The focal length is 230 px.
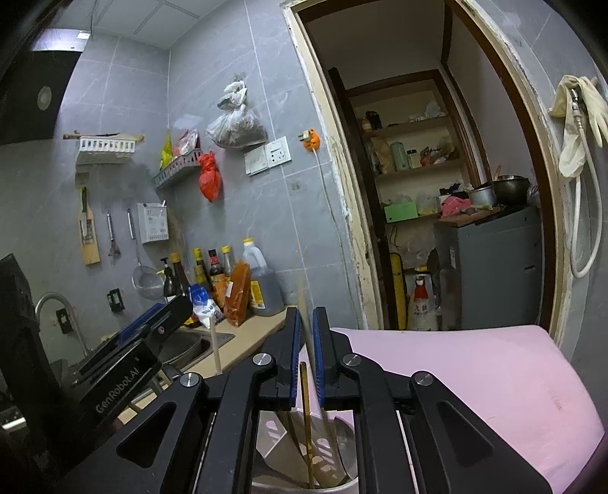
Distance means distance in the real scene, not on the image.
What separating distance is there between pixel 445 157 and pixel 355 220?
1.478 meters

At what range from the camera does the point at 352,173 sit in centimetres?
66.3

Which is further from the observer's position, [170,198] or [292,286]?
[170,198]

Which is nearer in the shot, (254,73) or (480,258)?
(254,73)

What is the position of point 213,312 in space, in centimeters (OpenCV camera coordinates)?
(-29.9, 20.0, 73.5)

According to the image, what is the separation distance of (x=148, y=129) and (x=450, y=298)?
5.915 feet

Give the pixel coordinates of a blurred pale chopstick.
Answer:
[309, 342]

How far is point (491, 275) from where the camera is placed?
0.773m

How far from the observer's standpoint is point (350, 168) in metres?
0.661

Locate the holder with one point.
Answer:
(328,476)

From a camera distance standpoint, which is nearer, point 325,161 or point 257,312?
point 325,161

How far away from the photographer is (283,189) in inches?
28.49

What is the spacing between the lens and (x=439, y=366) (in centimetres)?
28.0

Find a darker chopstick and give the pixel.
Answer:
(306, 418)

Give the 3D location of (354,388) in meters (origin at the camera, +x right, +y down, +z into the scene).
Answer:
(0.018, 0.045, 0.068)

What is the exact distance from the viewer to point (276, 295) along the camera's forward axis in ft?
2.425

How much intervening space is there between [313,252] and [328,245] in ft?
0.174

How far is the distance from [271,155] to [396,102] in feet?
5.279

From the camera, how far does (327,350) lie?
8.4cm

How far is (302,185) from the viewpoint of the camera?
2.285 ft

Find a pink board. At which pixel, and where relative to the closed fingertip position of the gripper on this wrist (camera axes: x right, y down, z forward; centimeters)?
[456, 380], offset (21.3, 13.9, 10.8)
